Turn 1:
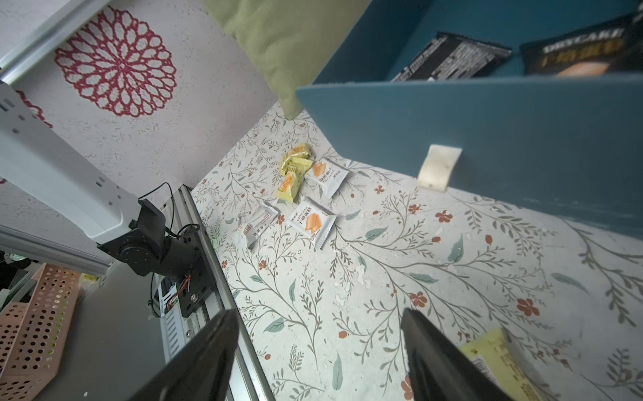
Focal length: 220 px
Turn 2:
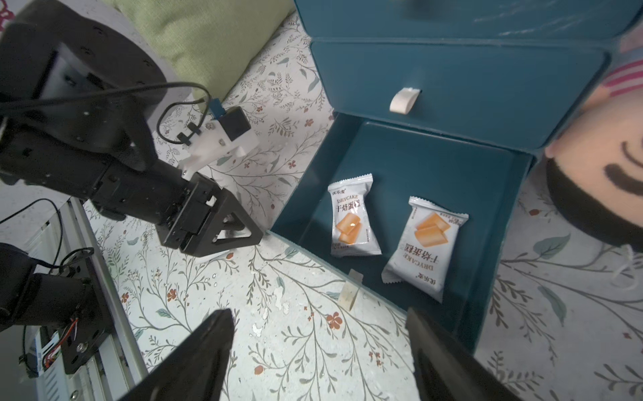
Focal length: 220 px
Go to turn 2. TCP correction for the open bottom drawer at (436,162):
13.7cm right, then 0.2cm up
